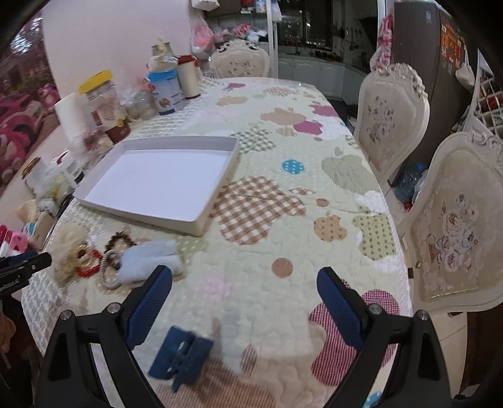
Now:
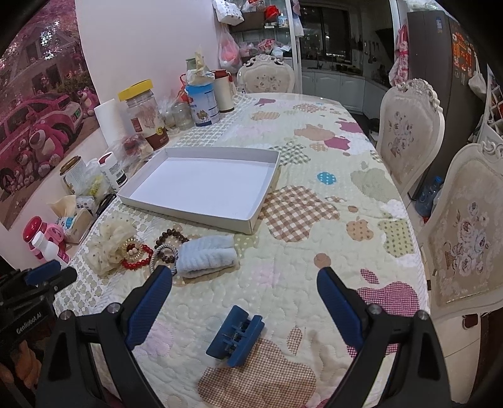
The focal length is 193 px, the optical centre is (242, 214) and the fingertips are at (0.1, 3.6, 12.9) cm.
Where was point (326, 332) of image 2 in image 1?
[286, 351]
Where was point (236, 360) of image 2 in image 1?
[181, 383]
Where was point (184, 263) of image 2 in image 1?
[125, 272]
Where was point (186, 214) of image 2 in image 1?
[131, 215]
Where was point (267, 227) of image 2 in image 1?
[219, 227]
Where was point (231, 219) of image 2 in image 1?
[174, 220]
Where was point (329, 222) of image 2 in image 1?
[293, 219]
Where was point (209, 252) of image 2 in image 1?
[149, 260]
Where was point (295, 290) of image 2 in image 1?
[249, 303]
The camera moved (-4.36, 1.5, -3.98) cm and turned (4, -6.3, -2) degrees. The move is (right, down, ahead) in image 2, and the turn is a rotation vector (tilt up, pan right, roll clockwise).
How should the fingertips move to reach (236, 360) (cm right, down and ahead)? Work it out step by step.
In image 1: (181, 383)
Lens distortion: too large to triangulate
Estimated depth ≈ 14.5 cm
Right of the camera ≈ -0.6 cm
Down from the camera ≈ 14.0 cm
From the fingertips = (right, down, depth) − fingertips = (-0.6, 14.0, 14.5) − (0.1, 3.6, 12.9) = (-0.7, 10.4, 1.6) cm
Between the fingers? no
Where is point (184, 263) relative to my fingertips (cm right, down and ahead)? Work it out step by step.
In image 1: (125, 272)
Lens distortion: too large to triangulate
Estimated depth ≈ 23.7 cm
Right of the camera ≈ -7.6 cm
Down from the camera ≈ 6.3 cm
From the fingertips = (right, down, depth) − fingertips = (-7.6, 6.3, 23.7) − (0.1, 3.6, 12.9) = (-7.7, 2.7, 10.8) cm
Between the fingers? no
